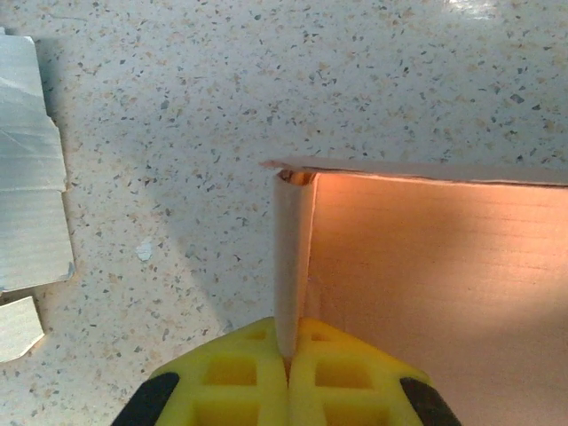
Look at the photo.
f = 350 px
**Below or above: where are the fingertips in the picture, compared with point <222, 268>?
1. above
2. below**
2

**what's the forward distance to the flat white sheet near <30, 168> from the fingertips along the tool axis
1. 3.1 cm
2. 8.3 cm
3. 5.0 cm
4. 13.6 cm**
2

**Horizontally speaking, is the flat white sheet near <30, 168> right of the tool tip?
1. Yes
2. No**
2

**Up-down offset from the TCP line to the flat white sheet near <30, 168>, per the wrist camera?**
Up 1.8 cm.

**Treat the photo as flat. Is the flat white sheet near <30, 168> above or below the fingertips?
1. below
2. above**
2

